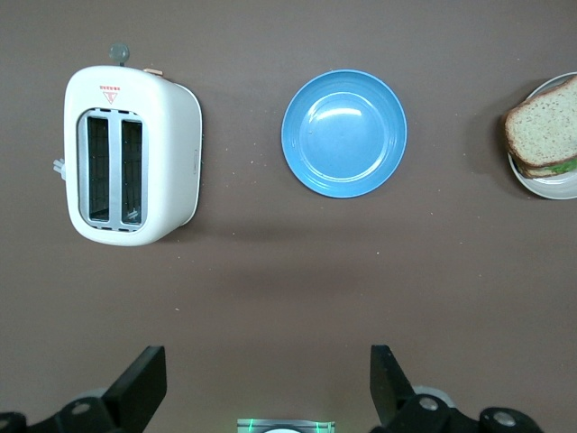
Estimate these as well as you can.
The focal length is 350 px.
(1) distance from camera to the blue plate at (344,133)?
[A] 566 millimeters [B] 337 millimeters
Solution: [A]
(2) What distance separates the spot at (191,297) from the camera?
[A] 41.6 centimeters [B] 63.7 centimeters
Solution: [B]
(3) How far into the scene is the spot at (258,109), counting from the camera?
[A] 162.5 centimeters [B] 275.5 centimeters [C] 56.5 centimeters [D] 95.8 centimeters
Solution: [C]
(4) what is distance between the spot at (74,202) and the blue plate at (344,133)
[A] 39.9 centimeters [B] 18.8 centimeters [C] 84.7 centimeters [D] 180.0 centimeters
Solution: [A]
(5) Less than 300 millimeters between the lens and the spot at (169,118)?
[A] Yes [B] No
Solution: [B]
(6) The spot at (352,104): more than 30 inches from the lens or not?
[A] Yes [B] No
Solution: [B]
